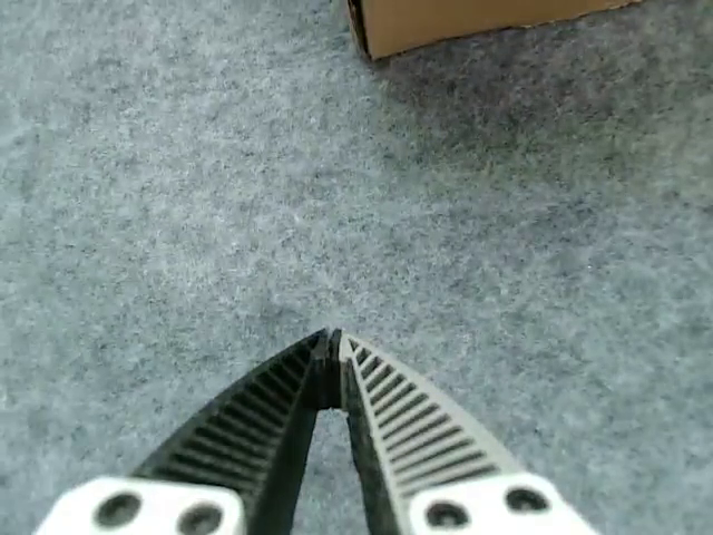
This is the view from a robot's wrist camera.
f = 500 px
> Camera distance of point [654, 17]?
Estimated at 14.8 cm.
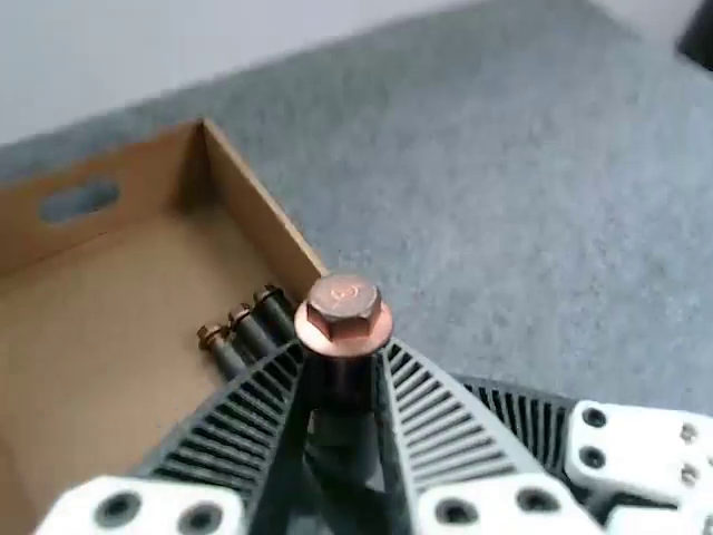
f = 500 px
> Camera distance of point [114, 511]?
Estimated at 7.3 cm.
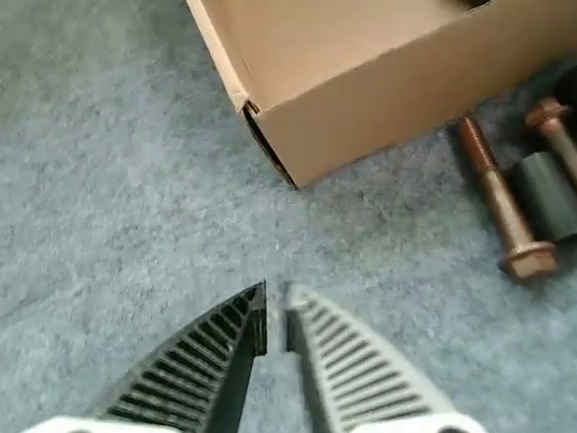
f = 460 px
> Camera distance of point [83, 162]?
Estimated at 25.1 cm.
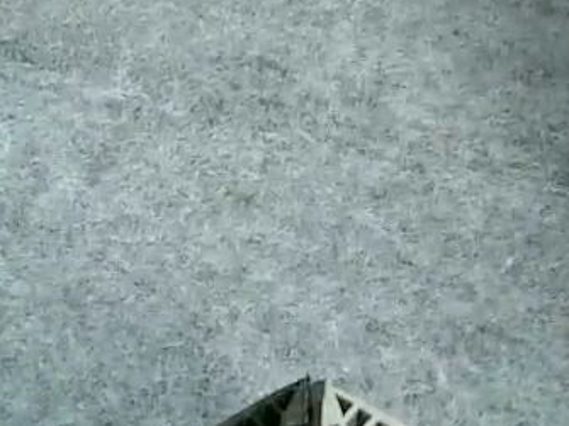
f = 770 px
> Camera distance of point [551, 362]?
Estimated at 15.8 cm.
